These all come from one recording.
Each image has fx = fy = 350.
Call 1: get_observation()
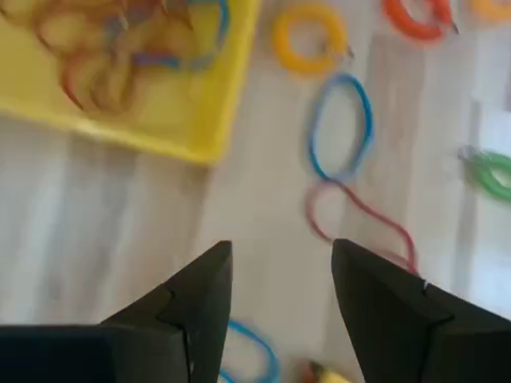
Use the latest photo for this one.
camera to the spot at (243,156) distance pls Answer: 21.4 cm
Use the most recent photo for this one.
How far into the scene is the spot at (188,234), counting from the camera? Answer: 20.1 cm
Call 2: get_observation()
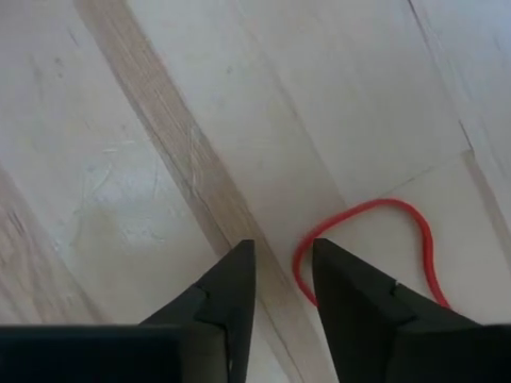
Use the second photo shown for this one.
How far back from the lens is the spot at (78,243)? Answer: 10.5 cm
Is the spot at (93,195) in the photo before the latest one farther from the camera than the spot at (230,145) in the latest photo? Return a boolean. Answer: True
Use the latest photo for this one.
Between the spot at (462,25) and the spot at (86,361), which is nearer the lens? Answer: The spot at (86,361)
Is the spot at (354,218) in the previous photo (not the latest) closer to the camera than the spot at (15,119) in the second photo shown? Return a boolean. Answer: False
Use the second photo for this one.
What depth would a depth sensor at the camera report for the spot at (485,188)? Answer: 11.0 cm
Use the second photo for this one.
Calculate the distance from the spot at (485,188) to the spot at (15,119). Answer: 14.6 cm
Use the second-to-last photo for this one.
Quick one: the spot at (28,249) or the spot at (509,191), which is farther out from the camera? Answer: The spot at (509,191)
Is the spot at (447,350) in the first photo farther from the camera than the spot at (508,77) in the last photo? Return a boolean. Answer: False
